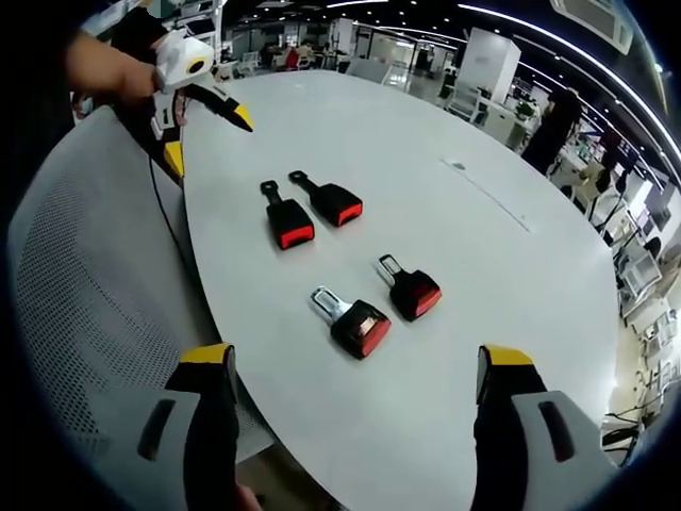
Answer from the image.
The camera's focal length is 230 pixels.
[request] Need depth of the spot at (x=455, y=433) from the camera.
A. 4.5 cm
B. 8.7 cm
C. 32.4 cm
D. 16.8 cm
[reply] D
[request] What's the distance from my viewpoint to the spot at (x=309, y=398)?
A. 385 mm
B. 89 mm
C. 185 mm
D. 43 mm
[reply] C
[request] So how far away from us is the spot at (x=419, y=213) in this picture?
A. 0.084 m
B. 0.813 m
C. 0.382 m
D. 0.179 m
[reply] C
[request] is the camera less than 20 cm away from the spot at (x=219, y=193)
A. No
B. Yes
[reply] A
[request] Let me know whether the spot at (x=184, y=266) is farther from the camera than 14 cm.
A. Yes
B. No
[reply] A
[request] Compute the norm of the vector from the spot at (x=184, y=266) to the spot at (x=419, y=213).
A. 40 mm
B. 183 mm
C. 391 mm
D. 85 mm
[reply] C
